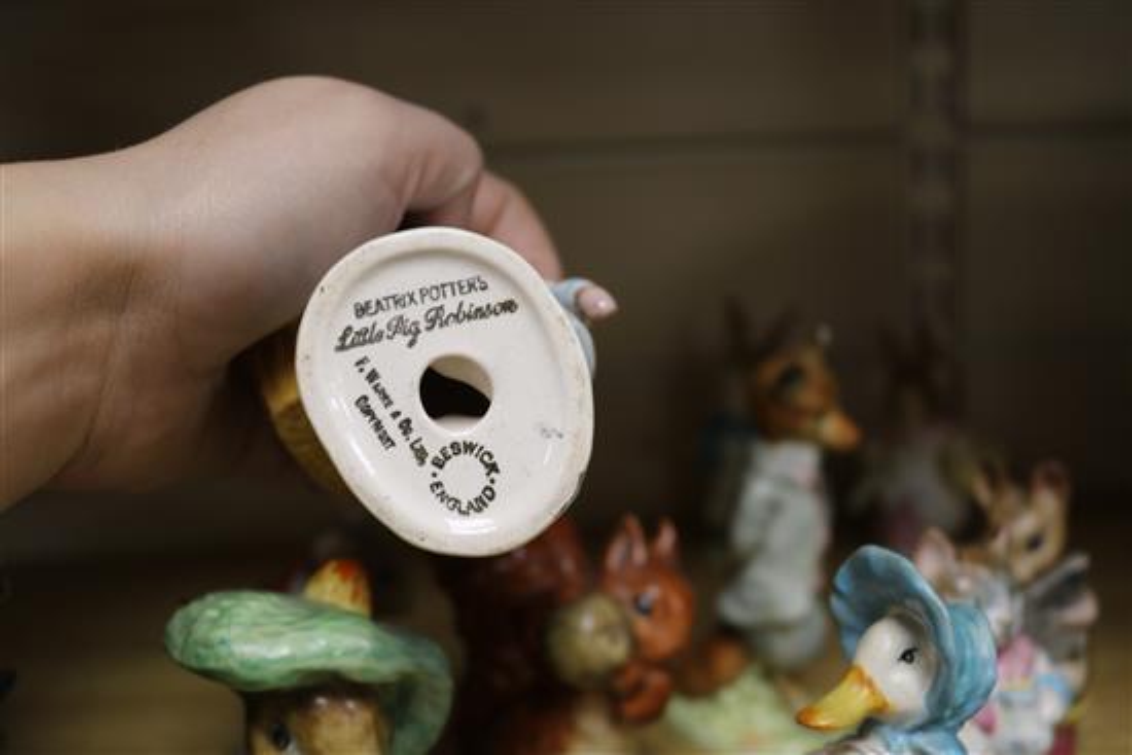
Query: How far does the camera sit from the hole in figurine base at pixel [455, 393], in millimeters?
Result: Approximately 403 millimeters.
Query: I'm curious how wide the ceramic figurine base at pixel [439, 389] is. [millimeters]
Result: About 47 millimeters.
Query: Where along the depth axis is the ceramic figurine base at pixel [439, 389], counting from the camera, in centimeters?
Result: The ceramic figurine base at pixel [439, 389] sits about 40.4 centimeters away.
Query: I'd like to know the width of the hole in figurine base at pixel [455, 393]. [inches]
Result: Roughly 0.5 inches.
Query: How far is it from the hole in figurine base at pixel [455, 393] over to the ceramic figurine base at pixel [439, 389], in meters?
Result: It's about 0.003 meters.
